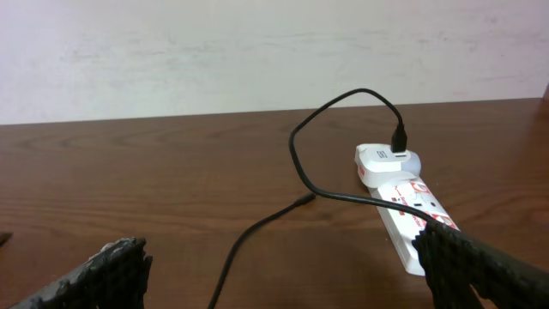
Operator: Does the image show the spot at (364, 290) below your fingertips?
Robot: Yes.
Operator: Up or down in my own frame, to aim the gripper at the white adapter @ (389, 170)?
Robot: Down.
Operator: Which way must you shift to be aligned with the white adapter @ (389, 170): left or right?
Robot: Right.
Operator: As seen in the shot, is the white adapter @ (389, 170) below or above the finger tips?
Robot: Above.
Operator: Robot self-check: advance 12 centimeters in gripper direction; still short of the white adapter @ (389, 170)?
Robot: Yes.
